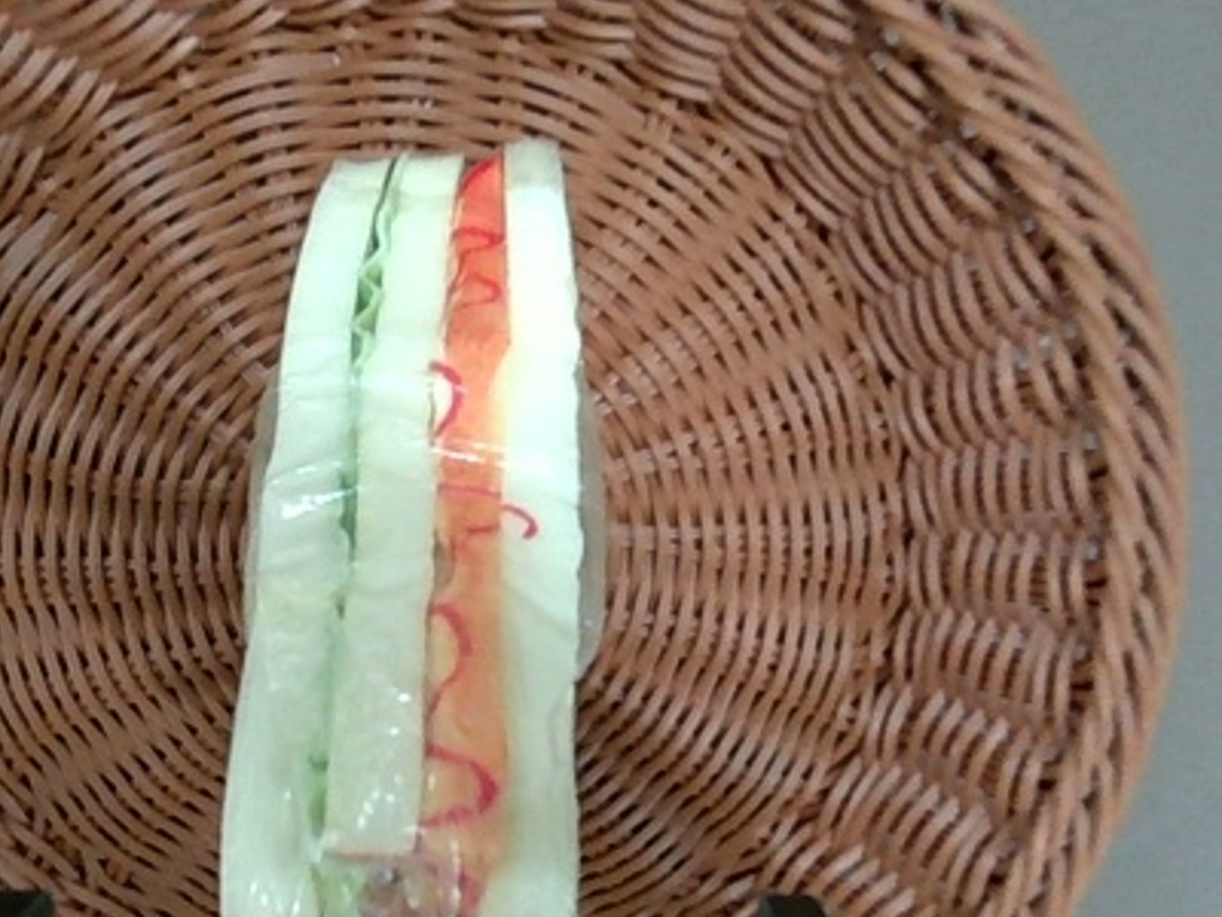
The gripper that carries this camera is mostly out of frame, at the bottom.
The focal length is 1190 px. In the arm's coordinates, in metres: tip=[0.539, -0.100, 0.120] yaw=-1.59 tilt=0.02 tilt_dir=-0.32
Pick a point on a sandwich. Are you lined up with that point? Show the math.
Sandwich: pixel (420, 548)
Going straight down, the gripper lands at: (415, 912)
Gap right in the image ≈ 0.001 m
Gap up in the image ≈ 0.049 m
Image right, in the arm's axes = (cos(yaw), sin(yaw)) = (cos(-1.59), sin(-1.59)) = (-0.019, -1.000)
Image up, in the arm's axes = (-sin(yaw), cos(yaw)) = (1.000, -0.019)
Move = gap right · image right + gap up · image up = 0.001 · (-0.019, -1.000) + 0.049 · (1.000, -0.019) = (0.049, -0.002) m
Goal = tip + move = (0.539, -0.100) + (0.049, -0.002) = (0.588, -0.102) m
Distance to move = √(0.049² + (-0.002)²) = 0.049 m
Lined up (within 0.02 m)? 0.049 ≥ 0.02, so no
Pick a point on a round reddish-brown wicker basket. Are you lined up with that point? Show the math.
Round reddish-brown wicker basket: pixel (908, 395)
Going straight down, the gripper lands at: (415, 912)
Gap right in the image ≈ 0.101 m
Gap up in the image ≈ 0.067 m
Image right, in the arm's axes = (cos(yaw), sin(yaw)) = (cos(-1.59), sin(-1.59)) = (-0.019, -1.000)
Image up, in the arm's axes = (-sin(yaw), cos(yaw)) = (1.000, -0.019)
Move = gap right · image right + gap up · image up = 0.101 · (-0.019, -1.000) + 0.067 · (1.000, -0.019) = (0.065, -0.102) m
Goal = tip + move = (0.539, -0.100) + (0.065, -0.102) = (0.604, -0.202) m
Distance to move = √(0.065² + (-0.102)²) = 0.121 m
Lined up (within 0.02 m)? 0.121 ≥ 0.02, so no
